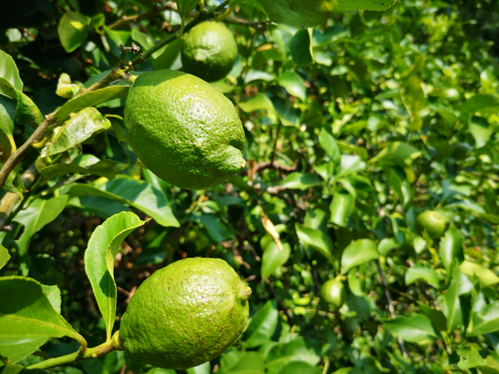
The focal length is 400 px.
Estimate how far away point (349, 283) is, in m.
0.489
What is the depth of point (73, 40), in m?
0.345
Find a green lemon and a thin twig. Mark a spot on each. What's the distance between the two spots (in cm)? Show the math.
Green lemon: pixel (185, 314), depth ~ 22.2 cm
Thin twig: pixel (390, 303), depth ~ 57.1 cm
Gap in the image plane ~ 25.5 cm
Depth gap = 57.1 - 22.2 = 34.9 cm
Straight-line distance = sqrt(gap in the image plane**2 + depth gap**2) = sqrt(25.5**2 + 34.9**2) = 43.2 cm
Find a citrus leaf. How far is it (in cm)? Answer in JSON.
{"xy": [105, 261], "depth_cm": 23.7}
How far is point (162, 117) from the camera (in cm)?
22.8
